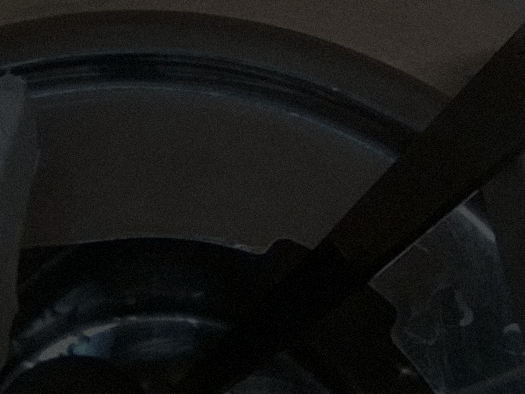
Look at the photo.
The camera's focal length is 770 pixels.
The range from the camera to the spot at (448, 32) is 191 mm.
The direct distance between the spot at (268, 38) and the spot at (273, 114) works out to 19 mm.
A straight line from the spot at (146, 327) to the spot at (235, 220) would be 32 mm long.
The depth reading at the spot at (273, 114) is 184 mm.
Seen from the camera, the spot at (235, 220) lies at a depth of 178 mm.
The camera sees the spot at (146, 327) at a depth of 166 mm.
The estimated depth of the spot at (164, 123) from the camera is 183 mm.
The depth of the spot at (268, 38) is 187 mm.
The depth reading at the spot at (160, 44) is 184 mm.
